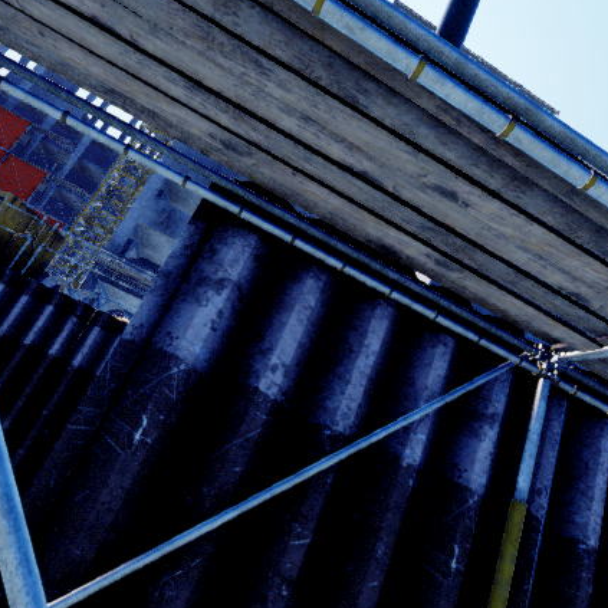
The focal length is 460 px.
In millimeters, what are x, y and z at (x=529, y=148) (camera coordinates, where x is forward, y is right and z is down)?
(1479, 750, -514)

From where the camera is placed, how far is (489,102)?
145 centimetres

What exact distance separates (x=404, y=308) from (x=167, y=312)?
5.14 feet

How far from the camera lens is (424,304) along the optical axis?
3252mm

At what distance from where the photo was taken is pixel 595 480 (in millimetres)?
3180

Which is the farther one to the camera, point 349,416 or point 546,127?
point 349,416

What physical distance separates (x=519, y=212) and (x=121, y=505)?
238cm

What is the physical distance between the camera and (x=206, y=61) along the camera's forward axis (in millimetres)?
1996

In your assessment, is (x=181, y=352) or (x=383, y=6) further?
(x=181, y=352)

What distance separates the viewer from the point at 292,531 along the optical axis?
2540 mm

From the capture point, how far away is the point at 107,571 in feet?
7.66

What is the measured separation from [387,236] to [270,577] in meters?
1.96

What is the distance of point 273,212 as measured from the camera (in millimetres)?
2810

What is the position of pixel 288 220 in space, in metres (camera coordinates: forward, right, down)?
(2.83, -0.09, -0.51)

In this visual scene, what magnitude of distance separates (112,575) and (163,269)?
168 centimetres

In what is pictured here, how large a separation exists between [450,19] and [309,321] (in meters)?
4.09

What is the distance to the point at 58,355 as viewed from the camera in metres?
9.74

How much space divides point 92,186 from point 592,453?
196 feet

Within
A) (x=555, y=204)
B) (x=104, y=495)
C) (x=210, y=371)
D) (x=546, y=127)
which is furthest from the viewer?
(x=210, y=371)

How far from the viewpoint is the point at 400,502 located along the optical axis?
108 inches

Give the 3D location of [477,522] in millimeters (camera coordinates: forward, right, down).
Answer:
(2916, 1132, 1413)

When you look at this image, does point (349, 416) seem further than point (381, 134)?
Yes

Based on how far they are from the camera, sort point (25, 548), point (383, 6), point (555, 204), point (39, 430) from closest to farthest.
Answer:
1. point (25, 548)
2. point (383, 6)
3. point (555, 204)
4. point (39, 430)
